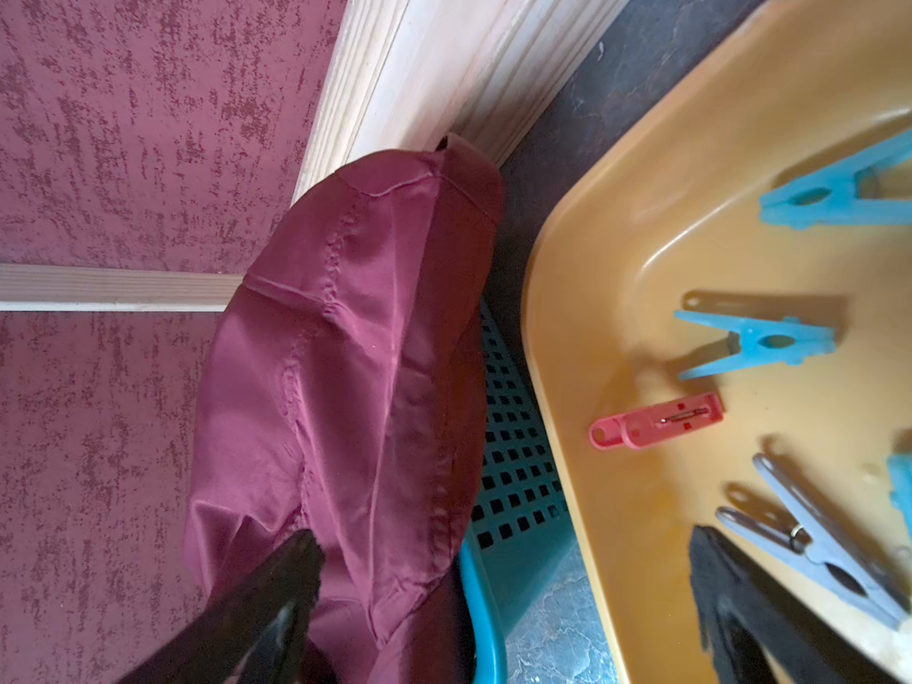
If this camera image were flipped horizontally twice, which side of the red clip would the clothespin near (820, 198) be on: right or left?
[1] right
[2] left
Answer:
1
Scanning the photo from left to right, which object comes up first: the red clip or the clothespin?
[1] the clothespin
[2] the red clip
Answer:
2
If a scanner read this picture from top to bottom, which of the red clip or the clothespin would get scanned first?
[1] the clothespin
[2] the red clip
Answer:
1
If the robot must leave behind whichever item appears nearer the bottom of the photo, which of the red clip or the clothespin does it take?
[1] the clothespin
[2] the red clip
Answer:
1
